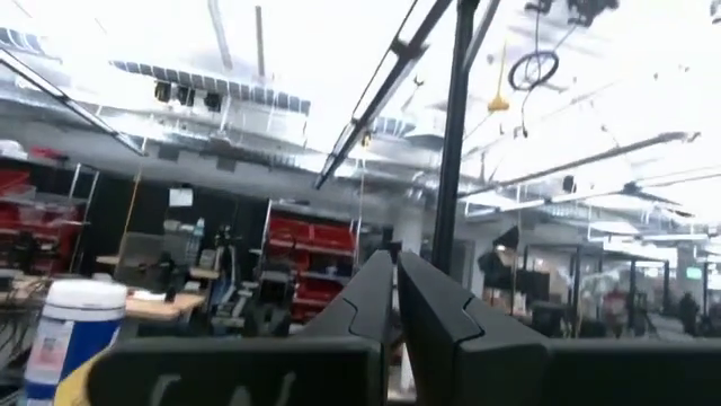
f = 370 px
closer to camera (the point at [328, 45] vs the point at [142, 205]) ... The point at [328, 45].
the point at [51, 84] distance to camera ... 3.42 m.
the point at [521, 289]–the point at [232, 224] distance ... 3.39 m.
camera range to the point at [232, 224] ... 4.08 m.
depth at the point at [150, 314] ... 1.59 m.
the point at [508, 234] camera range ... 4.43 m.
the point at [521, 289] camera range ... 4.24 m.
